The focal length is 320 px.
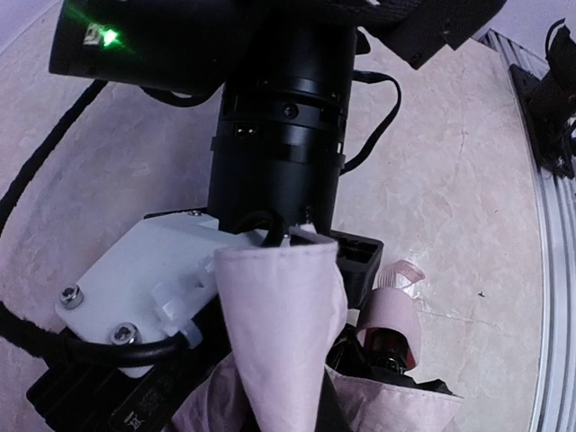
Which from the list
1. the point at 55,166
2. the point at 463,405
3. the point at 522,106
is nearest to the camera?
the point at 463,405

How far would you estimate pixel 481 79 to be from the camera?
336 millimetres

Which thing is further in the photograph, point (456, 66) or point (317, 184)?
point (456, 66)

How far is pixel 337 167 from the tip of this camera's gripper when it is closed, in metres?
0.080

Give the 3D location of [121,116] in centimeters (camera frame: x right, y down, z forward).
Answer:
(-14.4, -8.6, 24.0)

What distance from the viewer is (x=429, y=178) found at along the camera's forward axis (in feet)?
0.820

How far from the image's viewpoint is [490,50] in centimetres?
38.3

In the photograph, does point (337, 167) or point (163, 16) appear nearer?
point (163, 16)

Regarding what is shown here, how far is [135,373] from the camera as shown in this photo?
0.221ft

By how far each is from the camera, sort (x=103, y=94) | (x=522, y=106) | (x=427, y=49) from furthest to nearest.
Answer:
(x=522, y=106) > (x=103, y=94) > (x=427, y=49)

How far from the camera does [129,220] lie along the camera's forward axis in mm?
203

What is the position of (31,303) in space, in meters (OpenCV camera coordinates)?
(-0.181, 0.061, 0.166)

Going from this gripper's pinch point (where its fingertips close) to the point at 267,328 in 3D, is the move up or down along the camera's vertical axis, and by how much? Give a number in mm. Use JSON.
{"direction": "up", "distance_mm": 28}

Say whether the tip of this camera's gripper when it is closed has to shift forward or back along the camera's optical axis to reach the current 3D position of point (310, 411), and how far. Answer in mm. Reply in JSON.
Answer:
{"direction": "back", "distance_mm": 32}

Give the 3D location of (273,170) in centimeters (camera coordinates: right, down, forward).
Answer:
(-0.6, -1.7, 11.4)

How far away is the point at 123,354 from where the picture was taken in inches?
2.54

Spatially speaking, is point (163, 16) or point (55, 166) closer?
point (163, 16)

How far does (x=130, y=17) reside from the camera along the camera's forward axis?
0.243ft

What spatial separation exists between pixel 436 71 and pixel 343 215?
23.9cm

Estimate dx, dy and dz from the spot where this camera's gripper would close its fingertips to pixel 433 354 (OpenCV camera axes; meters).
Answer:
(0.098, 0.043, 0.094)

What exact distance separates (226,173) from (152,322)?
6.3 centimetres

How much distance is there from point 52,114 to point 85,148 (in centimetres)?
7.0

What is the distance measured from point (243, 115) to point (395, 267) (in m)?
0.153

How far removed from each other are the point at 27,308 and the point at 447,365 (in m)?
0.298

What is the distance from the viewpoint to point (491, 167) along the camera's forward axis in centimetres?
26.8

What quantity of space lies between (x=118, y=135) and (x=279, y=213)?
192 millimetres

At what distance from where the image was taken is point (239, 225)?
115mm
